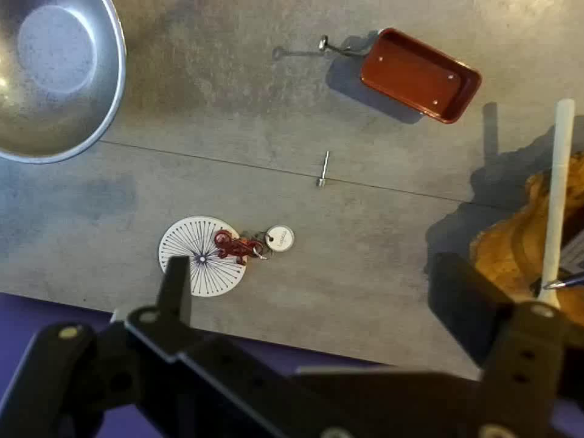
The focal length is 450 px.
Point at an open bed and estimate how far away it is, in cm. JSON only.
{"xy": [421, 76], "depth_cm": 40.8}
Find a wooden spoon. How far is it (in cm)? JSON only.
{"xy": [558, 194], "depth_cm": 38.3}
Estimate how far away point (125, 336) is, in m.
0.113
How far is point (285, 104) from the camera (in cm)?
45.2
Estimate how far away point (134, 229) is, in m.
0.527
